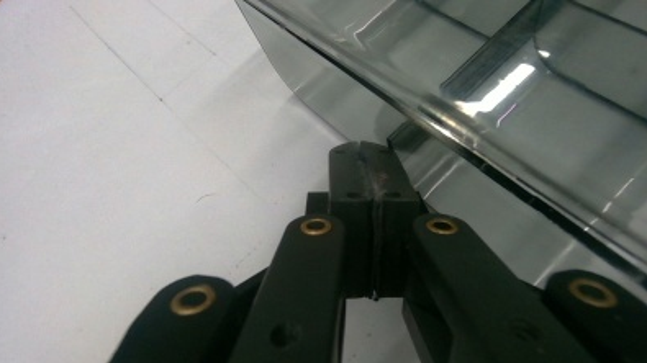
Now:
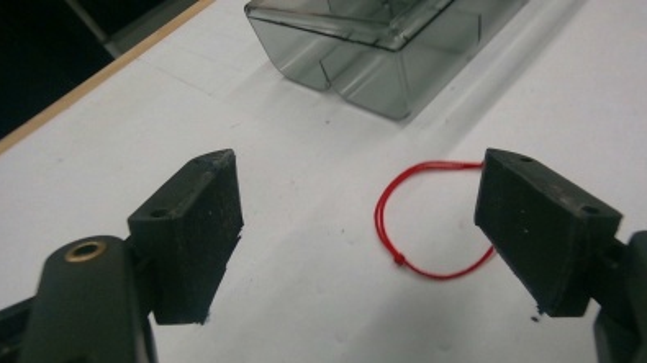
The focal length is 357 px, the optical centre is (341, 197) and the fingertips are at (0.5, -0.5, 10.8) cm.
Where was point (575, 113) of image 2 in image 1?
out of view
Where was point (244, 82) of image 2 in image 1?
[224, 87]
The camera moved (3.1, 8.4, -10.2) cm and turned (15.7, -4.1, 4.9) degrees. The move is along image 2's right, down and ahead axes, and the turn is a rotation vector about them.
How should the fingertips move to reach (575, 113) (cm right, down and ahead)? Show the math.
In image 1: out of view, so can't triangulate
Estimated depth ≈ 15.7 cm
Right of the camera = (x - centre x) · depth / focal length = (575 - 341) · 15.7 / 357 = 10.3 cm
Down from the camera = (y - centre y) · depth / focal length = (113 - 197) · 15.7 / 357 = -3.7 cm
From the fingertips = (right, down, depth) - fingertips = (10.3, -3.7, 15.7) - (0.5, -0.5, 10.8) = (9.8, -3.2, 4.9) cm
Between the fingers? no
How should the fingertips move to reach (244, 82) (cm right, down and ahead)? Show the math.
In image 1: (224, 87)
Lens distortion: small
Without the rotation = (224, 87) rotated by (-15.7, 4.1, -4.9) degrees = (252, 198)
Shift in y = 198 - 82 = 116 px
Pixels from centre = 198 - 197 = 1 px
Depth = (focal length · move down - pixels from centre · move ahead) / shift = (357 · 8.4 - 1 · (-10.2)) / 116 = (2998.8 - (-10.2)) / 116 = 3009 / 116 = 25.9 cm
Right of the camera = (x - centre x) · depth / focal length = (244 - 341) · 25.9 / 357 = -7.0 cm
Down from the camera = (y - centre y) · depth / focal length = (82 - 197) · 25.9 / 357 = -8.3 cm
From the fingertips = (right, down, depth) - fingertips = (-7.0, -8.3, 25.9) - (0.5, -0.5, 10.8) = (-7.5, -7.8, 15.1) cm
Between the fingers? no
